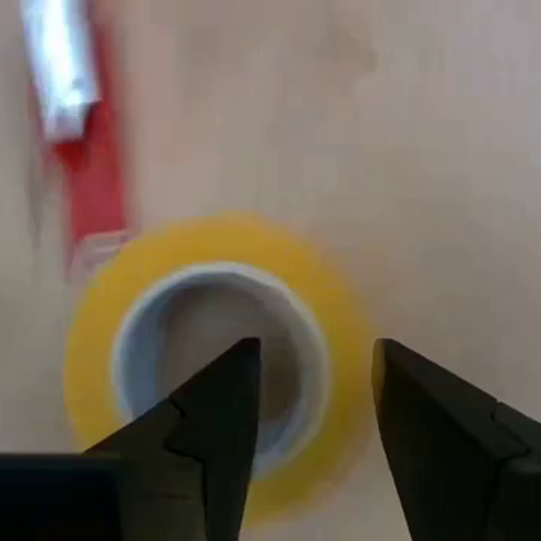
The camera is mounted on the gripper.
1. Determine how far the end effector tips are from the yellow tape roll.
around 3.4 cm
